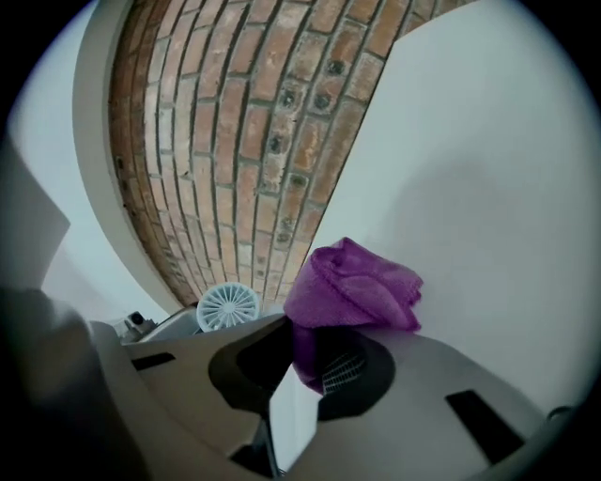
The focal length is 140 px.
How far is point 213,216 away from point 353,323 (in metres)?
0.431

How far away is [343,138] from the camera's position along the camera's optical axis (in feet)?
0.825

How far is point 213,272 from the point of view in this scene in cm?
53.9

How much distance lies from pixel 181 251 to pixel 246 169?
0.435 metres

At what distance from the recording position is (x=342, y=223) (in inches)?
10.66

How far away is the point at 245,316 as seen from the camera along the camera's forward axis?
0.112 m

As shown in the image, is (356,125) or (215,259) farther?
(215,259)

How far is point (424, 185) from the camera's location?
10.6 centimetres

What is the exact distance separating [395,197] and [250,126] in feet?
0.976

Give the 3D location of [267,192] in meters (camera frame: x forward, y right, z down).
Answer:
(0.330, -0.091, -0.124)

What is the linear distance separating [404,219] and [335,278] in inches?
4.22

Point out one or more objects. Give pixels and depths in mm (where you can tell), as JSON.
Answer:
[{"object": "cloth", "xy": [355, 283]}, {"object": "fan", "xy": [227, 305], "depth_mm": 113}]

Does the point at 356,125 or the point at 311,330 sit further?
the point at 356,125

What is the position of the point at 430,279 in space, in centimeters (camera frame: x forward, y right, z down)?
(9.0, 10.1, 2.9)

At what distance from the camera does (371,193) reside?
19.3 centimetres

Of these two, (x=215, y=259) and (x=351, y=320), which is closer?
(x=351, y=320)

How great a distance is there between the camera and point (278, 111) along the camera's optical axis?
0.709 ft

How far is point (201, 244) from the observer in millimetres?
436
